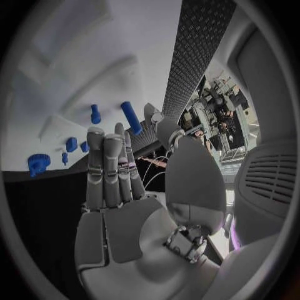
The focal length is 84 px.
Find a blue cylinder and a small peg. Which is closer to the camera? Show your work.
Blue cylinder: at (131, 117), depth: about 12.2 cm
Small peg: at (95, 113), depth: about 9.0 cm
Depths: 9.0 < 12.2
Answer: small peg
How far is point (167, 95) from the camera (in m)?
0.178
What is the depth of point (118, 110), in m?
0.136
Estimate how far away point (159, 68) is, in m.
0.097
